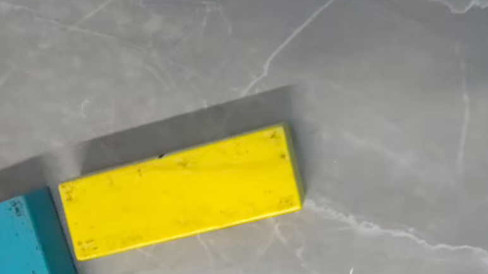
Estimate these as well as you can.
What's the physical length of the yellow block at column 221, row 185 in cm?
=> 8.9 cm
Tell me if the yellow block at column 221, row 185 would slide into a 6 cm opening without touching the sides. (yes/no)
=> yes
